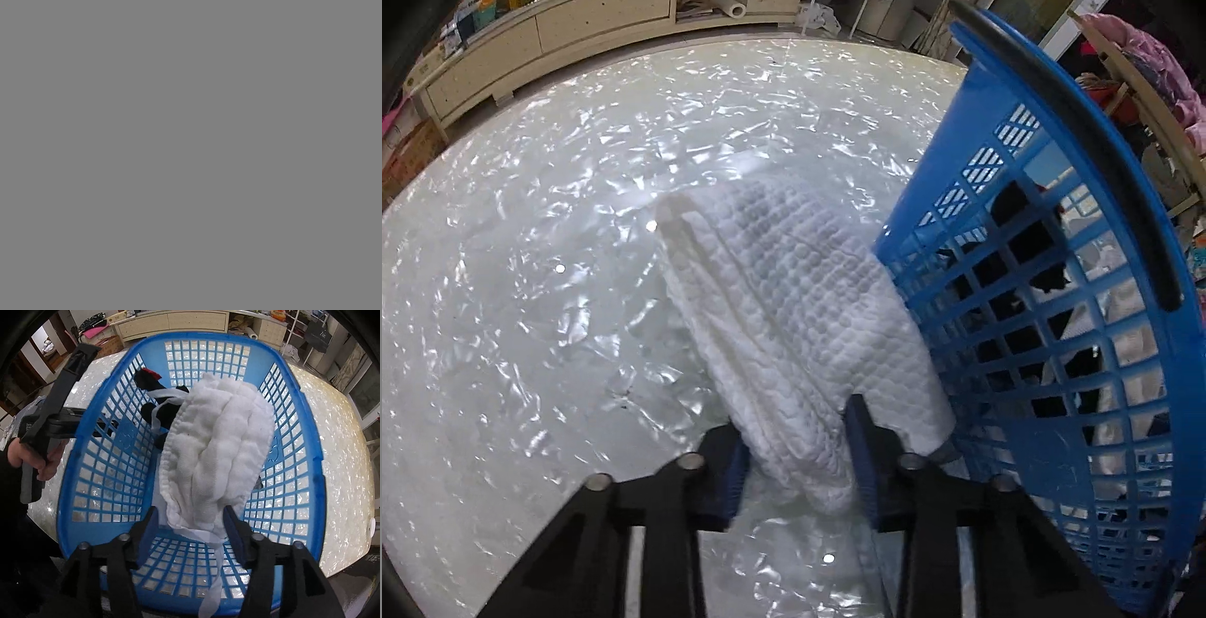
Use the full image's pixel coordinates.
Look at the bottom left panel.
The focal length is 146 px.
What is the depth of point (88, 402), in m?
0.276
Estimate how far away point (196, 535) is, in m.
0.116
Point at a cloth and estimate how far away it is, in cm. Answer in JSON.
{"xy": [213, 457], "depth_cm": 11.3}
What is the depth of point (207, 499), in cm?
11.6
